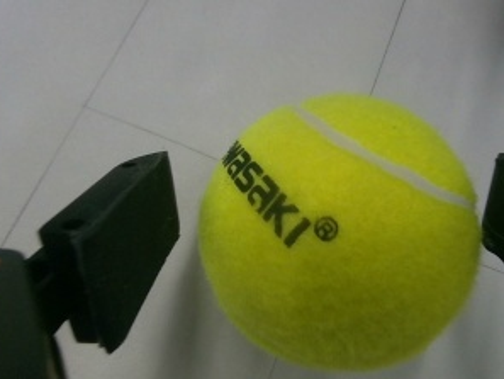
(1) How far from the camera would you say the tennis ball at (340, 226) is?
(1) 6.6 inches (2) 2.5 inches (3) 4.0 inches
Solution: (2) 2.5 inches
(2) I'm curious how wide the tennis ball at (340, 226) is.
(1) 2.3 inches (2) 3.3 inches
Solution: (1) 2.3 inches
